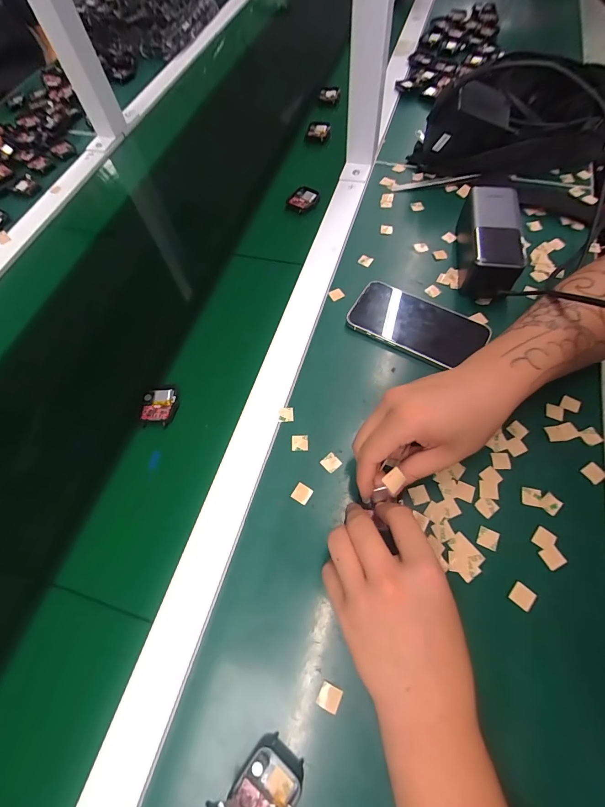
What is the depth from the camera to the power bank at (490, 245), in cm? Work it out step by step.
Edge pixels: (480, 186), (488, 303)
Physical span across the view: about 13.3 cm
Apparent span = sqrt((488 - 480)^2 + (303 - 186)^2) = 117 px
Focal length: about 360 px
Distance = focal length * physical span / apparent span = 360 * 13.3 / 117 = 40.9 cm
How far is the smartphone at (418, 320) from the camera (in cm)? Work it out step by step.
Edge pixels: (357, 298), (478, 350)
Physical span across the view: about 14.5 cm
Apparent span = sqrt((478 - 357)^2 + (350 - 298)^2) = 132 px
Distance = focal length * physical span / apparent span = 360 * 14.5 / 132 = 39.5 cm
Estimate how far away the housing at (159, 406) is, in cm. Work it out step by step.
Edge pixels: (164, 387), (164, 426)
Physical span across the view: about 4.1 cm
Apparent span = 426 - 387 = 39 px
Distance = focal length * physical span / apparent span = 360 * 4.1 / 39 = 37.8 cm
